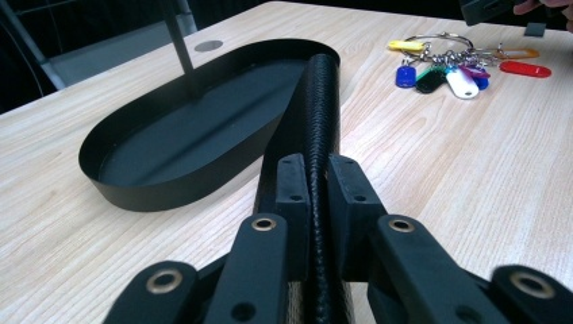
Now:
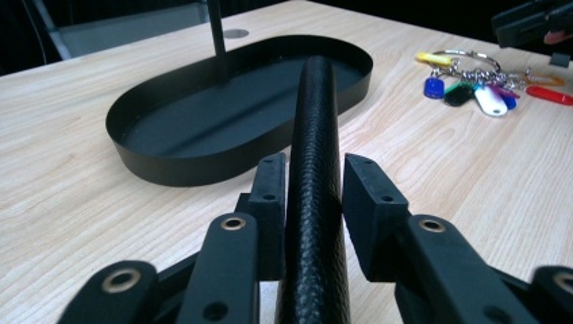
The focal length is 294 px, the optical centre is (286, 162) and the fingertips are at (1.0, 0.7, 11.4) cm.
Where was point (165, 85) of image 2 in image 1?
[139, 110]
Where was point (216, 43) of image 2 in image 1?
[182, 61]
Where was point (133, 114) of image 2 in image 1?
[109, 143]
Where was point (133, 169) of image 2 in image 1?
[110, 199]
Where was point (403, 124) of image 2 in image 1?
[374, 119]
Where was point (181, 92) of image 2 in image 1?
[156, 114]
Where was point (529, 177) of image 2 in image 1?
[500, 159]
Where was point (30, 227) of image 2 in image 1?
[15, 269]
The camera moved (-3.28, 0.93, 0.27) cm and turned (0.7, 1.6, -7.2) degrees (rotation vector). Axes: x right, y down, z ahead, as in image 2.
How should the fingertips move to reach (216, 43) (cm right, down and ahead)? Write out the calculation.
In image 1: (182, 61)
Lens distortion: small
Corrected for the turn = (182, 61) rotated by (-0.7, -1.6, 7.2) degrees = (187, 51)
Shift in x = 187 − 216 = -29 px
Pixels from centre = 187 − 286 = -99 px
Depth = (focal length × move right − pixels from centre × move ahead) / shift = (294 × (-3.28) − (-99) × 0.27) / (-29) = (-964.32 − (-26.73)) / (-29) = -937.59 / (-29) = 32.3 cm
Right of the camera = (x − centre x) × depth / focal length = (216 − 286) × 32.3 / 294 = -7.7 cm
Down from the camera = (y − centre y) × depth / focal length = (43 − 162) × 32.3 / 294 = -13.1 cm
From the fingertips = (right, down, depth) − fingertips = (-7.7, -13.1, 32.3) − (1.0, 0.7, 11.4) = (-8.7, -13.8, 20.9) cm
Between the fingers? no
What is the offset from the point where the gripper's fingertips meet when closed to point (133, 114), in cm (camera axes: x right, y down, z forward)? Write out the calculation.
In image 1: (109, 143)
Lens distortion: small
Corrected for the turn = (109, 143) rotated by (-0.7, -1.6, 7.2) degrees = (102, 123)
Shift in x = 102 − 133 = -31 px
Pixels from centre = 102 − 286 = -184 px
Depth = (focal length × move right − pixels from centre × move ahead) / shift = (294 × (-3.28) − (-184) × 0.27) / (-31) = (-964.32 − (-49.68)) / (-31) = -914.64 / (-31) = 29.5 cm
Right of the camera ≈ -15.5 cm
Down from the camera ≈ -4.9 cm
From the fingertips = (right, down, depth) − fingertips = (-15.5, -4.9, 29.5) − (1.0, 0.7, 11.4) = (-16.5, -5.6, 18.1) cm
Between the fingers? no
